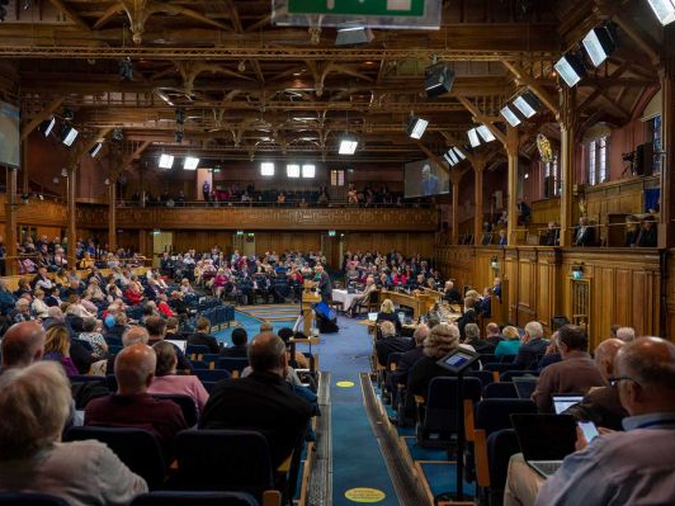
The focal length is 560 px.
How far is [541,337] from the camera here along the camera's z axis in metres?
7.12

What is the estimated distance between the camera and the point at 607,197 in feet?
55.3

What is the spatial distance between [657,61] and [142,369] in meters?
9.65

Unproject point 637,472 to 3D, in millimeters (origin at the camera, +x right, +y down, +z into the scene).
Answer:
(909, 665, 1716)

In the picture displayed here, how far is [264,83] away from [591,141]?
1104 centimetres

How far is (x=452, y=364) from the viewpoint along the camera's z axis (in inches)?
165

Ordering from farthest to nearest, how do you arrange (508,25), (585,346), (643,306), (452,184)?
(452,184) > (508,25) > (643,306) > (585,346)

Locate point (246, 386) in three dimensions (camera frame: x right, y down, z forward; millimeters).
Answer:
(-551, 809, 3412)

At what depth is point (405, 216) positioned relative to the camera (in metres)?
28.8

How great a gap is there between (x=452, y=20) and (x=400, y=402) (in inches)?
332

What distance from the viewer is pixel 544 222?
68.6 feet

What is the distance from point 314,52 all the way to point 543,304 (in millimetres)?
7556

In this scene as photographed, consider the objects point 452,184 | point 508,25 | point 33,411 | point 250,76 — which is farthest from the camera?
point 452,184

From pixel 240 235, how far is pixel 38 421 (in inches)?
1134

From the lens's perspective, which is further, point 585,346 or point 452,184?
point 452,184

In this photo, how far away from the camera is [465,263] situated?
2179 cm

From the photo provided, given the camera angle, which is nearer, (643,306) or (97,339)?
(97,339)

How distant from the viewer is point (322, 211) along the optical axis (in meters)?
28.9

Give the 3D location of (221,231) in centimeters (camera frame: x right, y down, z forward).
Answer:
(-626, -116, 3029)

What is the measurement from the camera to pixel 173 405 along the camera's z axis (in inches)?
132

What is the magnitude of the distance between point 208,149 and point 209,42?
53.4 ft

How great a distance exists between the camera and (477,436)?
140 inches

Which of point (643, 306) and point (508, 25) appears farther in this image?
point (508, 25)
